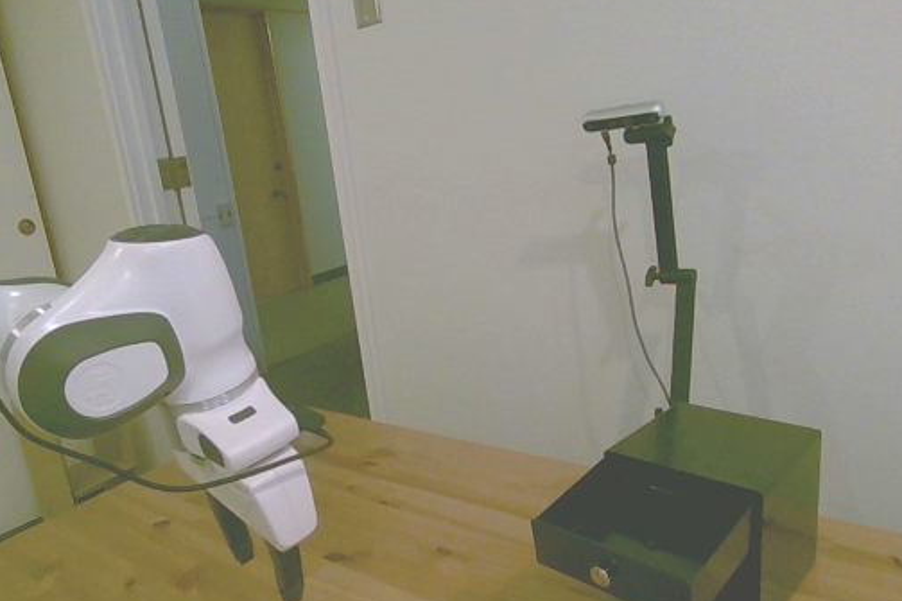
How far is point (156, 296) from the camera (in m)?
0.516
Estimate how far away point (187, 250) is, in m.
0.527
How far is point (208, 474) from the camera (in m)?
0.637
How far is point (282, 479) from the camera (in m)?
0.553
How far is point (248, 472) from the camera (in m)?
0.545
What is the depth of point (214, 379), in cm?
55.8
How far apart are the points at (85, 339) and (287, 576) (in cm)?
28.5
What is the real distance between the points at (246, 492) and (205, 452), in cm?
4.8
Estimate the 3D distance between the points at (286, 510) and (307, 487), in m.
0.025
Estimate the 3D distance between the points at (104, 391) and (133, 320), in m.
0.053
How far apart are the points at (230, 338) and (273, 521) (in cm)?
14.6
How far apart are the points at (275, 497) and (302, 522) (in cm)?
3.5
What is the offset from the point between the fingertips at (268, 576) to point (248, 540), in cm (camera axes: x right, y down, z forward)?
-2.4, -2.7, 2.5
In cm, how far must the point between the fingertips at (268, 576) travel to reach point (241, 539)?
4.7
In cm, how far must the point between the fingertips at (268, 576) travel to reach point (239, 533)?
5.1
